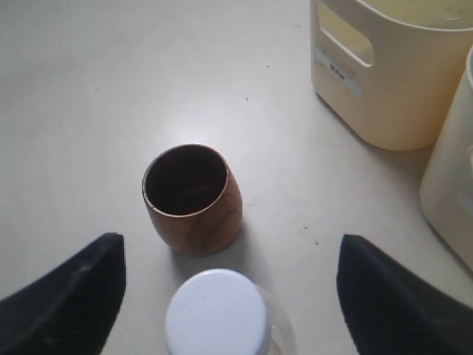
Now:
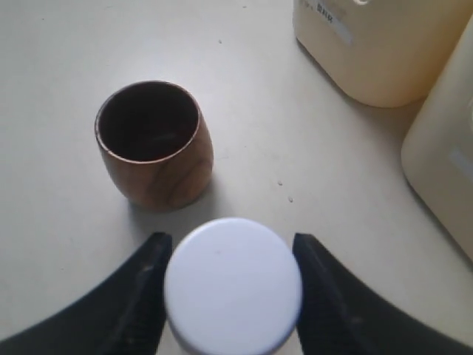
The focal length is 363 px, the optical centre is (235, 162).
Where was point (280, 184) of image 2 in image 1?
[306, 228]
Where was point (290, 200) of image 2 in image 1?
[316, 243]
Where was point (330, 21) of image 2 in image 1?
[342, 79]
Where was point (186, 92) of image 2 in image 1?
[216, 152]
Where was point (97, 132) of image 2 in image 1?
[143, 191]
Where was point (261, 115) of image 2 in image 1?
[286, 164]
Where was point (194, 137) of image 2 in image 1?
[223, 192]
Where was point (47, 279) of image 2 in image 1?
hidden
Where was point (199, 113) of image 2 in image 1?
[228, 171]
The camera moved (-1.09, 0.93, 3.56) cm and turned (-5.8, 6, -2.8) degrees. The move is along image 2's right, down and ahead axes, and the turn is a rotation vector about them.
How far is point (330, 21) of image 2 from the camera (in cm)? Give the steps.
Match in image 1: (342, 79)
Lens distortion: small
Without the rotation = (342, 79) rotated by (5.8, -6, 2.8) degrees = (309, 46)
Shift in y = 46 - 21 = 25 px
Pixels from centre = 46 - 162 = -116 px
Depth = (focal length * move down - pixels from centre * move ahead) / shift = (363 * 0.93 - (-116) * 3.56) / 25 = (337.59 - (-412.96)) / 25 = 750.55 / 25 = 30.0 cm
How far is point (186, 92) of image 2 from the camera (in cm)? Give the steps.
Match in image 1: (216, 152)
Lens distortion: small
Without the rotation = (216, 152) rotated by (5.8, -6, 2.8) degrees = (179, 113)
Shift in y = 113 - 92 = 21 px
Pixels from centre = 113 - 162 = -49 px
Depth = (focal length * move down - pixels from centre * move ahead) / shift = (363 * 0.93 - (-49) * 3.56) / 21 = (337.59 - (-174.44)) / 21 = 512.03 / 21 = 24.4 cm
